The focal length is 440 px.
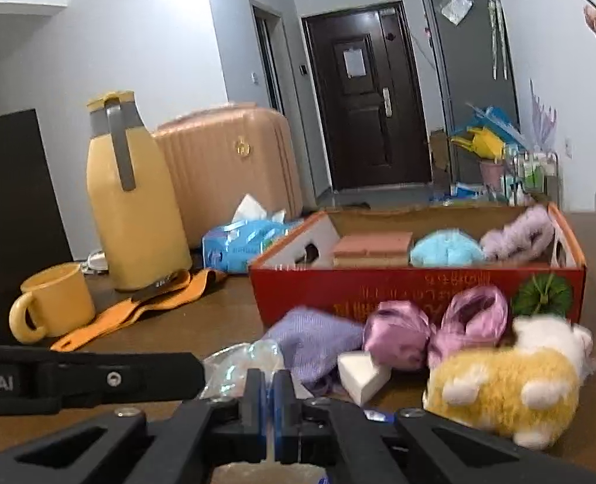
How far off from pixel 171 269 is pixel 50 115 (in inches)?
142.17

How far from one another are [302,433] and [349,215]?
552mm

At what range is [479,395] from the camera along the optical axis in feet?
0.785

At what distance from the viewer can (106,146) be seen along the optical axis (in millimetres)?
610

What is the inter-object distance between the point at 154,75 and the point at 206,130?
268.4 cm

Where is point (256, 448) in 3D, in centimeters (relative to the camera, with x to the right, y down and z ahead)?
(-0.9, 4.5, 8.8)

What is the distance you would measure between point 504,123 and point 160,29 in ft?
8.128

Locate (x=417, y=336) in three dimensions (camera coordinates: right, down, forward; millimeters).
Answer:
(93, 72, 324)

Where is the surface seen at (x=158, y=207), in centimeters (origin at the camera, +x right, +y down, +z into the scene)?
(-21.7, -5.6, 65.6)

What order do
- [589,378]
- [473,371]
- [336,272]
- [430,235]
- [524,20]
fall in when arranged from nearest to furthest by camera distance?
[473,371] → [589,378] → [336,272] → [430,235] → [524,20]

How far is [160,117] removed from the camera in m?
3.104

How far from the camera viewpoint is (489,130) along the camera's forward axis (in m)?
2.607

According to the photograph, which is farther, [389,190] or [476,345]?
[389,190]

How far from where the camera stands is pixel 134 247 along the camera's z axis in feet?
2.103

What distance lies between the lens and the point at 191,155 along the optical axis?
2.426ft

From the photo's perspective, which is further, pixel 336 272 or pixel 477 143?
pixel 477 143

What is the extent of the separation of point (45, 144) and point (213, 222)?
3608 millimetres

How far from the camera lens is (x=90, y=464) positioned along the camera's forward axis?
6.2 cm

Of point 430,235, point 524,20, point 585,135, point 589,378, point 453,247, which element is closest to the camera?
point 589,378

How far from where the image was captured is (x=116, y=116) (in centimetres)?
56.7

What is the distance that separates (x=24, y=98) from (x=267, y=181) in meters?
3.936

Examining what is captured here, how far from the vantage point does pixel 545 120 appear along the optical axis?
2.038 meters
